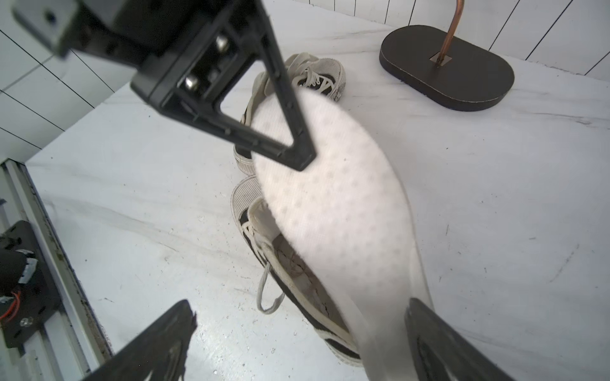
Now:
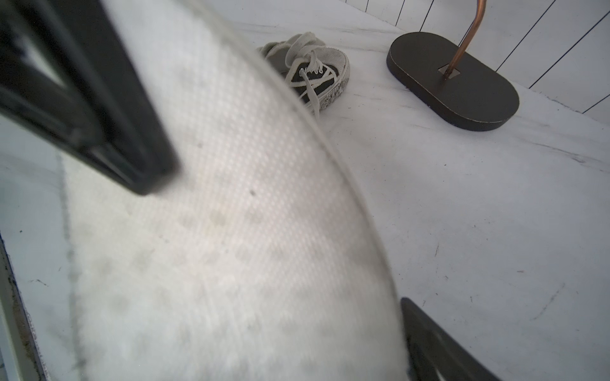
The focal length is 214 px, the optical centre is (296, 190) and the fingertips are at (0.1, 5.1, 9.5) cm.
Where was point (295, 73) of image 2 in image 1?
[296, 89]
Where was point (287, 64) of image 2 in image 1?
[287, 84]
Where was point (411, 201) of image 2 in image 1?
[418, 186]
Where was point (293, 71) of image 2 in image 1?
[294, 88]
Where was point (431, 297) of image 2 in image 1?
[447, 273]
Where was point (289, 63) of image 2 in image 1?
[290, 82]
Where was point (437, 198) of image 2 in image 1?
[443, 181]
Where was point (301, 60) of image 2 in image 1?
[299, 78]
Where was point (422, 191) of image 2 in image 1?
[427, 176]
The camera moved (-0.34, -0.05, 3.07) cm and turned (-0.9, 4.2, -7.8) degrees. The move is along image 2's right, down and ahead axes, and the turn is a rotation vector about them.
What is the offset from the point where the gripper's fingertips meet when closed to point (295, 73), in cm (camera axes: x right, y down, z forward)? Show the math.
Same point in image 1: (296, 89)
Lens distortion: small
Corrected for the turn = (296, 89) rotated by (0.9, -4.2, 7.8) degrees = (294, 85)
Shift in y = 85 - 73 = 12 px
Pixels from centre = 85 - 190 = -105 px
Depth = (focal length * move down - pixels from centre * move ahead) / shift = (214 * (-0.05) - (-105) * 3.07) / 12 = (-10.7 - (-322.35)) / 12 = 311.65 / 12 = 26.0 cm
Right of the camera ~ -0.2 cm
Down from the camera ~ -13.3 cm
Offset = (right, down, depth) - fingertips = (-0.2, -13.3, 26.0) - (0.1, 5.1, 9.5) = (-0.3, -18.4, 16.5) cm
Between the fingers? no
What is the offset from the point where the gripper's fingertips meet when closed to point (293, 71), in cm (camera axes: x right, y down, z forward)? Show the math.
Same point in image 1: (294, 88)
Lens distortion: small
Corrected for the turn = (294, 88) rotated by (0.9, -4.2, 7.8) degrees = (292, 83)
Shift in y = 83 - 71 = 12 px
Pixels from centre = 83 - 190 = -107 px
Depth = (focal length * move down - pixels from centre * move ahead) / shift = (214 * (-0.05) - (-107) * 3.07) / 12 = (-10.7 - (-328.49)) / 12 = 317.79 / 12 = 26.5 cm
Right of the camera ~ -0.4 cm
Down from the camera ~ -13.7 cm
Offset = (right, down, depth) - fingertips = (-0.4, -13.7, 26.5) - (0.1, 5.1, 9.5) = (-0.5, -18.8, 17.0) cm
Between the fingers? no
